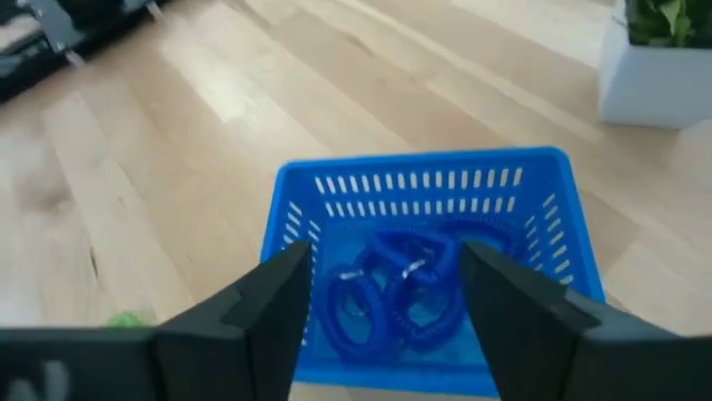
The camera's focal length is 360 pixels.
Counting only the direction the gripper points, the blue tray at <345, 196> is ahead of the jaw tips by 11 cm.
Relative to the end effector, the blue tray at <345, 196> falls on the left.
